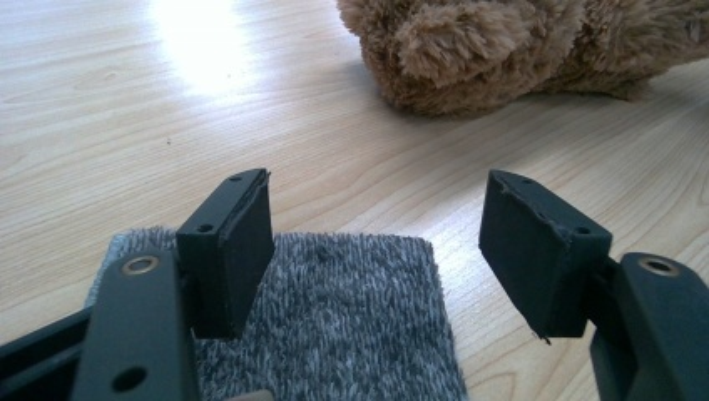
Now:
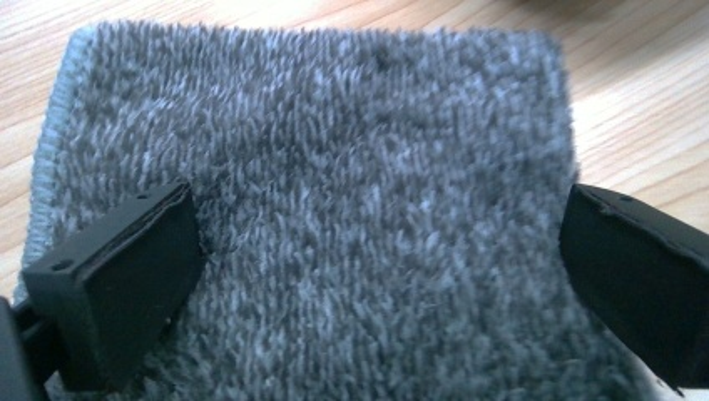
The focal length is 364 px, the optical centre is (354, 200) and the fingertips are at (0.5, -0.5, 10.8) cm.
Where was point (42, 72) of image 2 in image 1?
[63, 253]
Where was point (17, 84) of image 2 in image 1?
[43, 262]
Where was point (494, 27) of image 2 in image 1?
[391, 235]
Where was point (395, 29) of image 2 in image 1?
[330, 234]
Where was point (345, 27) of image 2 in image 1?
[296, 232]
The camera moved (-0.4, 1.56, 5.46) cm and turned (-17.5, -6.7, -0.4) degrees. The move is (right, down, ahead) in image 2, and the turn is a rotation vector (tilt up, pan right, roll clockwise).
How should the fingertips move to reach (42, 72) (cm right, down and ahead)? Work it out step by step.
Match in image 1: (63, 253)
Lens distortion: small
With the camera's turn undone = (63, 253) rotated by (17.5, 6.7, 0.4) degrees = (126, 139)
Disparity in x = 126 − 42 = 84 px
Pixels from centre = 126 − 354 = -228 px
Depth = (focal length × move right − pixels from centre × move ahead) ÷ disparity = (364 × (-0.4) − (-228) × 5.46) ÷ 84 = (-145.6 − (-1244.88)) ÷ 84 = 1099.28 ÷ 84 = 13.1 cm
Right of the camera ≈ -11.4 cm
Down from the camera ≈ -4.6 cm
Offset = (right, down, depth) − fingertips = (-11.4, -4.6, 13.1) − (0.5, -0.5, 10.8) = (-11.9, -4.1, 2.3) cm
Is that point where the fingertips would close? no
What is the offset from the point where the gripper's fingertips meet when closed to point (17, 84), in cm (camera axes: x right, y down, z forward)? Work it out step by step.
Match in image 1: (43, 262)
Lens distortion: small
With the camera's turn undone = (43, 262) rotated by (17.5, 6.7, 0.4) degrees = (111, 147)
Disparity in x = 111 − 17 = 94 px
Pixels from centre = 111 − 354 = -243 px
Depth = (focal length × move right − pixels from centre × move ahead) ÷ disparity = (364 × (-0.4) − (-243) × 5.46) ÷ 94 = (-145.6 − (-1326.78)) ÷ 94 = 1181.18 ÷ 94 = 12.6 cm
Right of the camera ≈ -11.8 cm
Down from the camera ≈ -4.1 cm
Offset = (right, down, depth) − fingertips = (-11.8, -4.1, 12.6) − (0.5, -0.5, 10.8) = (-12.3, -3.6, 1.8) cm
Is that point where the fingertips would close? no
